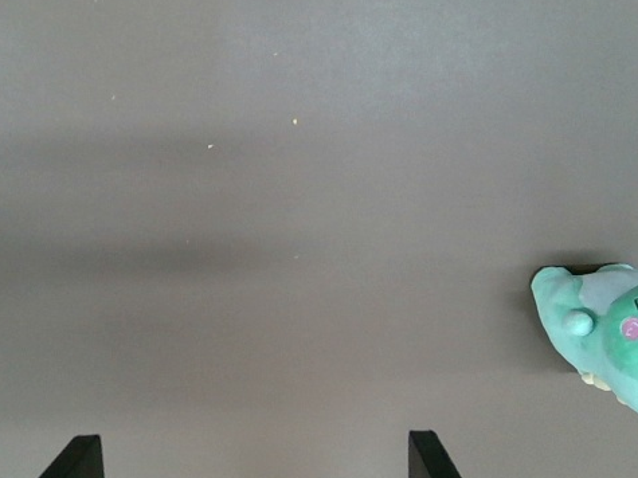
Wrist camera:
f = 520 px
1. Looking at this photo, would you say the spot at x=216, y=16 is nearer to the camera than the spot at x=269, y=439?
Yes.
2. So how far away from us is the spot at x=617, y=184 in this picture? I need it in mm.
518
3. What's the distance between the spot at x=363, y=18 and the spot at x=269, y=439? I need it in mm.
449
4. camera to the spot at x=7, y=406 distance pls
I need it in mm.
553
5. Need depth of the spot at x=363, y=18 from the camera. I need it in mm.
464
6. Along the viewing direction, how far away is the spot at x=23, y=16? I need it in mm.
447
7. Checking: how far is the spot at x=583, y=316 from my camera right now? I need it in mm.
455
